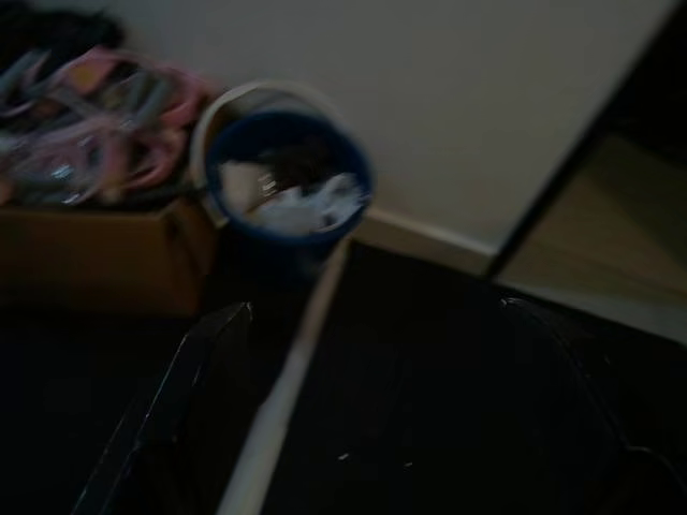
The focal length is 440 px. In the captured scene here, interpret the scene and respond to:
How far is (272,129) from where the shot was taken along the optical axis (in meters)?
0.838

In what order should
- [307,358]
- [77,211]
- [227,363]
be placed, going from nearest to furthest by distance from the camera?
[227,363], [77,211], [307,358]

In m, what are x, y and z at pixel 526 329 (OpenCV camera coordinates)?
(0.042, 0.018, 0.098)

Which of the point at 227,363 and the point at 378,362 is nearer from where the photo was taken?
the point at 227,363

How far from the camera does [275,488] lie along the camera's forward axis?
2.468 ft

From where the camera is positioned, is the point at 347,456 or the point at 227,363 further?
the point at 347,456

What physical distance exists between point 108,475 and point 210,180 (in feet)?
2.377

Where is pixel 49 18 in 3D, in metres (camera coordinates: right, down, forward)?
(-0.537, -0.426, 0.801)

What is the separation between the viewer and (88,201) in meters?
0.642

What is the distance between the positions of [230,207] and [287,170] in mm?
158

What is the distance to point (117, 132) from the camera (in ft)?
2.207

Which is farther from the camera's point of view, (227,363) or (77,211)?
(77,211)

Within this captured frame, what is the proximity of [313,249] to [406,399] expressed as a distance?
35.9 centimetres

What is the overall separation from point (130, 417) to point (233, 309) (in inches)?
1.33

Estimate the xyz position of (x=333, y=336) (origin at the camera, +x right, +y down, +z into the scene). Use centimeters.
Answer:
(-2.0, 17.9, 91.7)

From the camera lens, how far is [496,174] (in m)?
0.855

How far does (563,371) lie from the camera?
0.263 ft

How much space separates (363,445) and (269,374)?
22.1 cm

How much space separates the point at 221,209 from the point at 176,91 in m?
0.221

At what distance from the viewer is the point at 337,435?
814mm

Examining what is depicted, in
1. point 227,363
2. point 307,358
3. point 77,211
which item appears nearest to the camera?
point 227,363

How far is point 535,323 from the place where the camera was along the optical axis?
0.312 ft

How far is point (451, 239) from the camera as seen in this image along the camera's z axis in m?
1.017
